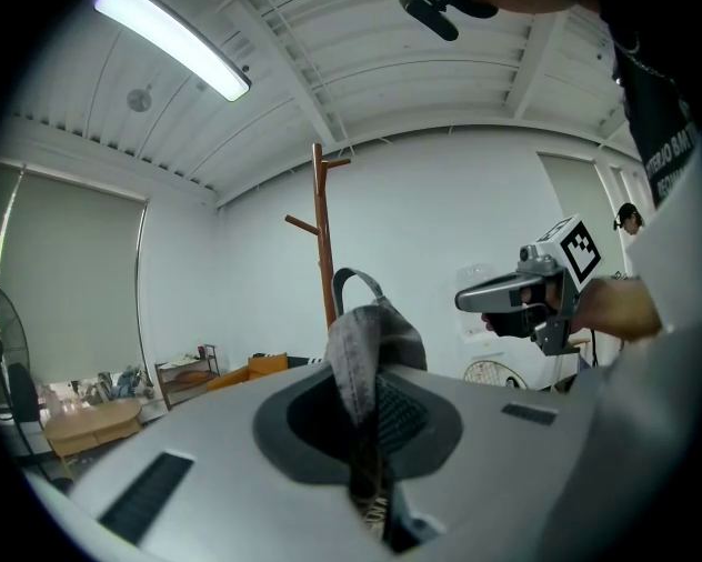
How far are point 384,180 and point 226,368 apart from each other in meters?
2.93

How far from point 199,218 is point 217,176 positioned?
615 millimetres

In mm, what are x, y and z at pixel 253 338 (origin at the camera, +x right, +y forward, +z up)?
(-1129, 1735, -668)

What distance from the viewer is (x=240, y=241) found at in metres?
1.90

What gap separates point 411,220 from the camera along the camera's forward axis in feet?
4.37

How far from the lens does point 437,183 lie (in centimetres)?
127.8

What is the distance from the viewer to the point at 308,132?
1.36 m

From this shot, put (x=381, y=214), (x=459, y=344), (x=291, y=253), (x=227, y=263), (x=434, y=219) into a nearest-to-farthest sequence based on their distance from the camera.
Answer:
1. (x=459, y=344)
2. (x=434, y=219)
3. (x=381, y=214)
4. (x=291, y=253)
5. (x=227, y=263)

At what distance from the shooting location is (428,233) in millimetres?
1286

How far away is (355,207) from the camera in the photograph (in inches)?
58.25

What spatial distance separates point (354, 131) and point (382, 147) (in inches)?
12.80

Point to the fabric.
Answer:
(371, 344)

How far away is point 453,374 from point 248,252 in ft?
8.10

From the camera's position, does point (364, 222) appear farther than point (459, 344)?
Yes

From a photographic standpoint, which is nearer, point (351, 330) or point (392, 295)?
point (351, 330)

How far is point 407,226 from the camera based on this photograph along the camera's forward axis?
1.34 meters

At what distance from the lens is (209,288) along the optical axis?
1.82 metres

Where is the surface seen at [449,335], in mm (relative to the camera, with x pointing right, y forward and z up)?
(775, 1179, -435)
